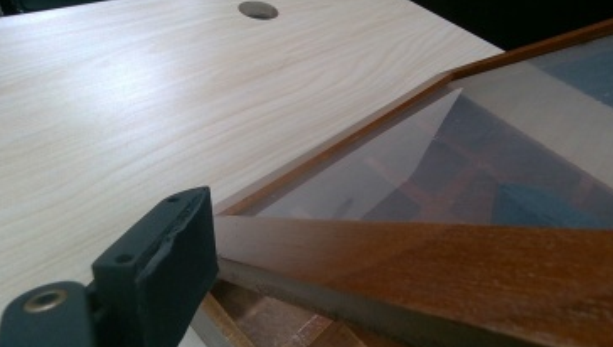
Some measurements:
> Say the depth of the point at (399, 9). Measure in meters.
Approximately 0.543 meters.
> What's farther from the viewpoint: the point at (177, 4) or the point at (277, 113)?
The point at (177, 4).
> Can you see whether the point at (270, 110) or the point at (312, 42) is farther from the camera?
The point at (312, 42).
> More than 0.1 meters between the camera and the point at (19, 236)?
Yes.
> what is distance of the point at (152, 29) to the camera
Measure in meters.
Approximately 0.387 meters.
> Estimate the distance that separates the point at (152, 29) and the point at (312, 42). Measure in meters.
Approximately 0.172 meters.
